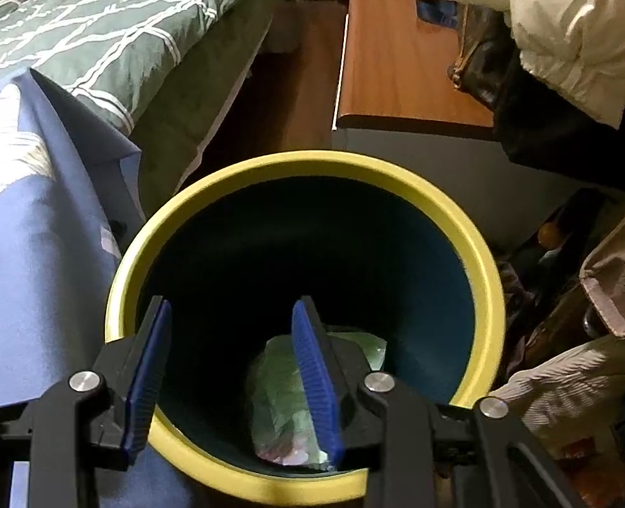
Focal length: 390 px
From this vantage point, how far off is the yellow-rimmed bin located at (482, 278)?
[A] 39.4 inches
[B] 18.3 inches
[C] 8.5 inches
C
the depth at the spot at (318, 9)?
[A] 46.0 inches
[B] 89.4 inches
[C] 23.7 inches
B
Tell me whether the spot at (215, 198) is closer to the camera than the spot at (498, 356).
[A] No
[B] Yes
A
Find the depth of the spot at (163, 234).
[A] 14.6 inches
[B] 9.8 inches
B
